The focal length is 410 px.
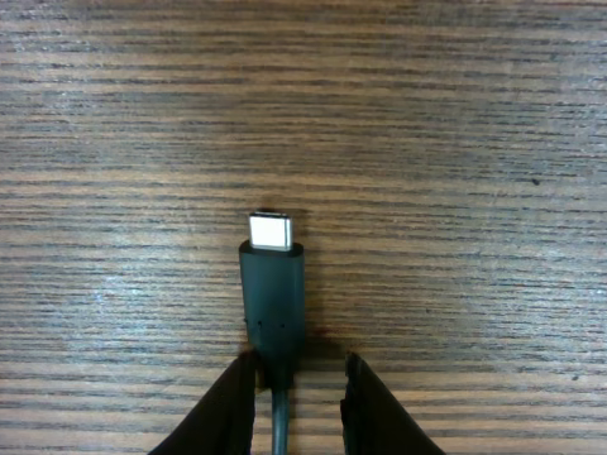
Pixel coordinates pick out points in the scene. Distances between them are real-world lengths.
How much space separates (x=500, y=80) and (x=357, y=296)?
0.160ft

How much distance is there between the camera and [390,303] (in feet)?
0.288

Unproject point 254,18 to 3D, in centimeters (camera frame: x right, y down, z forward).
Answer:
(-0.8, -3.4, 6.5)

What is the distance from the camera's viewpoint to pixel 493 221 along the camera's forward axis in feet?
0.262

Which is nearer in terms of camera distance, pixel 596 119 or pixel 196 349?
pixel 596 119

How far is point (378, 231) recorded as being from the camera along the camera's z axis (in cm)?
8.1

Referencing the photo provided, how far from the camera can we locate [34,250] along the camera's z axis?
0.271 ft

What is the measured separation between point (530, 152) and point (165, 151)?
0.066 m

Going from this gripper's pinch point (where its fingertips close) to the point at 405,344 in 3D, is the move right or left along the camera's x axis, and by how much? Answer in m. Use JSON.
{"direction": "right", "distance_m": 0.024}

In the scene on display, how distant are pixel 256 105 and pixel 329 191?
0.021 metres

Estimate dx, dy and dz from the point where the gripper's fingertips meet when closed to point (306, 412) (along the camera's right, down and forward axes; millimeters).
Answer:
(2, 11, 6)

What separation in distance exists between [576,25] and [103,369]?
11.7 centimetres

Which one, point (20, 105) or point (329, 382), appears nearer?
point (20, 105)

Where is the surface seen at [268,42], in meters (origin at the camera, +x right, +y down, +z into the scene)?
(-0.006, -0.030, 0.067)

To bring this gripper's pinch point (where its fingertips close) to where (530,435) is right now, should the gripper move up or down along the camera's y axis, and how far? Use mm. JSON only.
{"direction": "down", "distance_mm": 19}

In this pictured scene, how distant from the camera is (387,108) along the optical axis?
7.1 centimetres

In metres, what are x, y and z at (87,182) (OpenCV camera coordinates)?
(-0.041, -0.008, 0.077)

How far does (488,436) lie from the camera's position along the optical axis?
0.105m

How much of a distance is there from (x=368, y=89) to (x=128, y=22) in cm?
4.1

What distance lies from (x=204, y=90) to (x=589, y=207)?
0.075 m

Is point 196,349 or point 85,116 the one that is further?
point 196,349

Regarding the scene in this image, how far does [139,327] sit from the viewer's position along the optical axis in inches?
3.57

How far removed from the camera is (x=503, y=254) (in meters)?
0.083

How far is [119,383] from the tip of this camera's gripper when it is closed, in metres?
0.043

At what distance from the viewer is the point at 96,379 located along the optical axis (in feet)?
0.318
